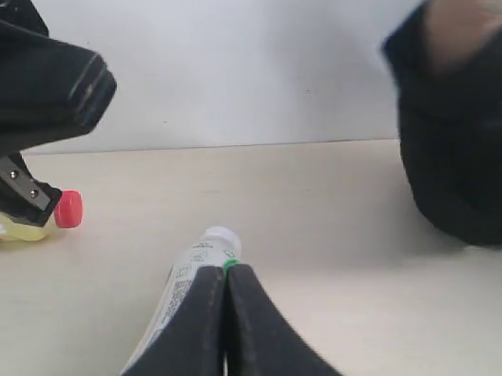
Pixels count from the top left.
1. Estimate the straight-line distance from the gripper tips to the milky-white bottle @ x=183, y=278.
235 mm
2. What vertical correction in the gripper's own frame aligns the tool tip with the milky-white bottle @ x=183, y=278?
down: 124 mm
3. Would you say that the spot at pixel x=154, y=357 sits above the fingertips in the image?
no
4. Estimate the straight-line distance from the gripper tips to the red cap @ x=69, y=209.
407 mm
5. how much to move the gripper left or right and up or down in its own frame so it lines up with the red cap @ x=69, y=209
left: 155 mm, down: 139 mm
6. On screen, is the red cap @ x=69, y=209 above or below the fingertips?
above
